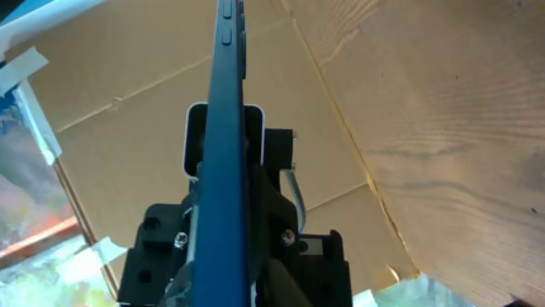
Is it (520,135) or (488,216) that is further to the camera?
(488,216)

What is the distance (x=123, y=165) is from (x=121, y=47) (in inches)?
9.99

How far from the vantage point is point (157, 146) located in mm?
852

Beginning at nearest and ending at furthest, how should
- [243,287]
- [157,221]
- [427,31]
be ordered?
[243,287] < [157,221] < [427,31]

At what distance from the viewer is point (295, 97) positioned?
0.863m

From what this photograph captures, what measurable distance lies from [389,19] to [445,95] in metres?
0.112

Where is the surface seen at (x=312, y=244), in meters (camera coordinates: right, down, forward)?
(0.018, 0.043, 0.200)

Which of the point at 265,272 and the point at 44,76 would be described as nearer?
the point at 265,272

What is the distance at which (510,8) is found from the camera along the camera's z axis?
0.314 meters

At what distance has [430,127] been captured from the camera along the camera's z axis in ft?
1.717

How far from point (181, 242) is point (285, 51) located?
736 mm

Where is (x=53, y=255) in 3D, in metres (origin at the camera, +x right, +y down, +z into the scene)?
(-0.479, 0.225, 0.853)

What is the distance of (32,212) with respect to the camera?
0.848 meters

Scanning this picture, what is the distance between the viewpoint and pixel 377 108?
0.667 m

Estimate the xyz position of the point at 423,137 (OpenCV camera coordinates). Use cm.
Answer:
(19.1, -2.1, 55.2)

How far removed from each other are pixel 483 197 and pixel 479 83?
15.1cm

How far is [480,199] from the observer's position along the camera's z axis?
49.2cm

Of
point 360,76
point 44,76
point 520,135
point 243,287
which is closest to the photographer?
point 243,287

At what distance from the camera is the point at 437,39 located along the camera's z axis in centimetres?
41.8

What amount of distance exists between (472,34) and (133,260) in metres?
0.331

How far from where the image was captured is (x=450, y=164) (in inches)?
20.42

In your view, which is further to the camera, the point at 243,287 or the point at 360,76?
the point at 360,76

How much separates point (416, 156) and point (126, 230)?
0.592 m
